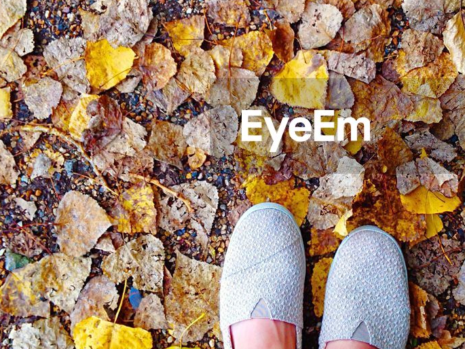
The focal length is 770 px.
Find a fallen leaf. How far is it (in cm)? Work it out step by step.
Location: (193, 299)
Edge pixels: (190, 342), (195, 259)
Apparent size = sqrt((195 - 190)^2 + (342 - 259)^2) = 83 px
Physical size ≈ 9.0 cm
Depth = focal length * physical size / apparent size = 770 * 9.0 / 83 = 83.5 cm
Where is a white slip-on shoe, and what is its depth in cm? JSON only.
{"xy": [366, 305], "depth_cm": 80.1}
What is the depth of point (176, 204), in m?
0.817
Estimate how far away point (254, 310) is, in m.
0.803
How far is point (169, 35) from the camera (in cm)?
80.8
